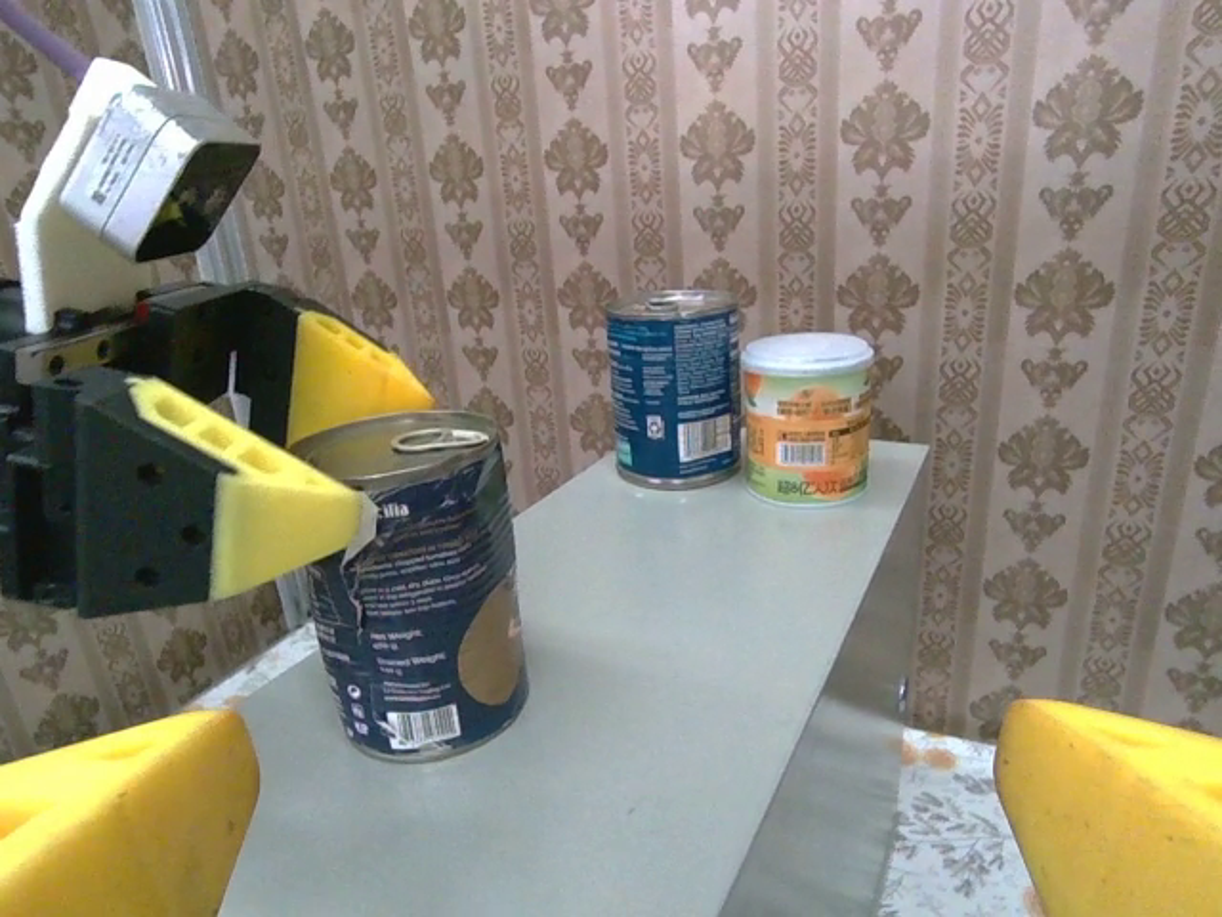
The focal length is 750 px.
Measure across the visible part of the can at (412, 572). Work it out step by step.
Physical span ~ 12.3 cm
Endpoints: (396, 416), (432, 760)
Span in pixels = sqrt((432 - 396)**2 + (760 - 416)**2) = 346 px
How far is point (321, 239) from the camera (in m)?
0.884
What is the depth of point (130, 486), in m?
0.176
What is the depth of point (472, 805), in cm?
24.0
